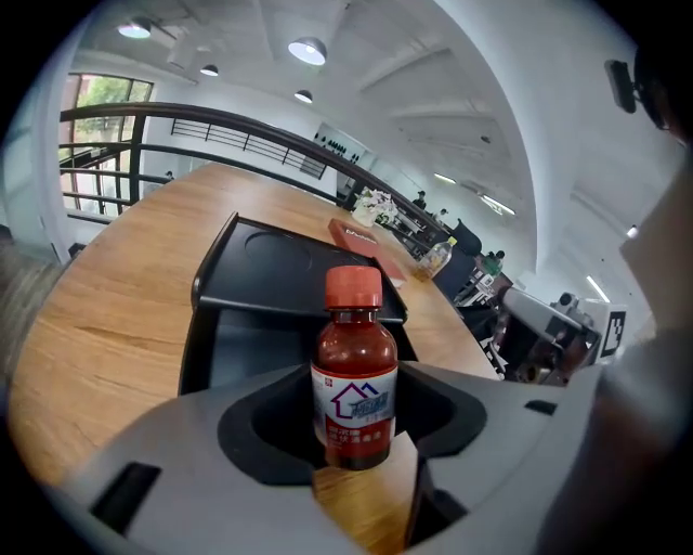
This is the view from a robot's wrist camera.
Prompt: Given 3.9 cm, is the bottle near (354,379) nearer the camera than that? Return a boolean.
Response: False

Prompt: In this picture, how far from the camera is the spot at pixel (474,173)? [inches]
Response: 154.0 in.

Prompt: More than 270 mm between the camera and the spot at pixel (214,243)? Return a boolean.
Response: False

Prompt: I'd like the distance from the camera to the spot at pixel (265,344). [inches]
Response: 6.3 in.

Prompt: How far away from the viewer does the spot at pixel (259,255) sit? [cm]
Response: 16.8 cm.

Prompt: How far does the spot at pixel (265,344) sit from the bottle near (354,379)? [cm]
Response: 13.3 cm.

